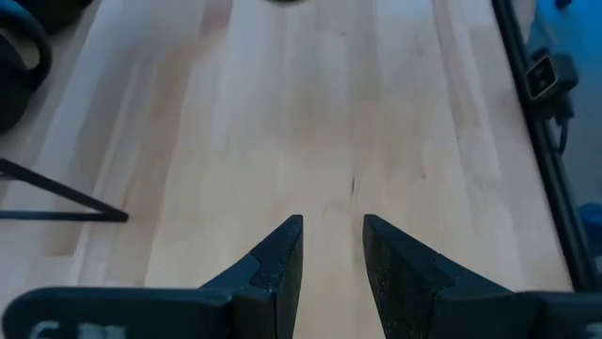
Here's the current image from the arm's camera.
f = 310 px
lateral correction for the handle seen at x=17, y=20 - left
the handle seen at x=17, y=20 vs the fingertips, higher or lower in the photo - higher
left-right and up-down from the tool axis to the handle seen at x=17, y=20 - left by 0.207 m, up by 0.083 m
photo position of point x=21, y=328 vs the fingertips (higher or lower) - lower
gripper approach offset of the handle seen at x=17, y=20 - 0.134 m
